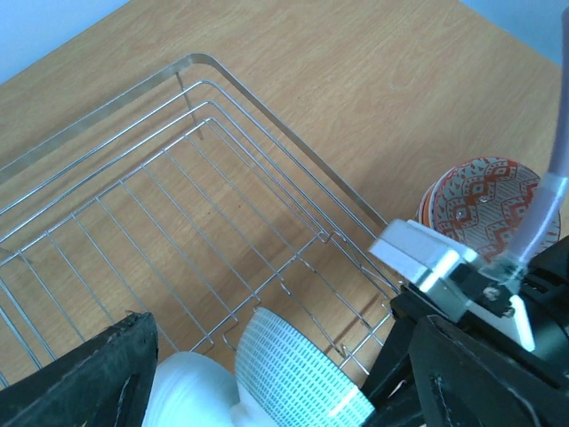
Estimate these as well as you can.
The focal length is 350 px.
<question>Determine how far the end effector tips are from the rack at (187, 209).
[1] 0.654 m [2] 0.330 m</question>
<answer>2</answer>
<question>tool tip to the white bowl at (295, 382), distance please
[1] 0.088 m [2] 0.190 m [3] 0.410 m</question>
<answer>1</answer>
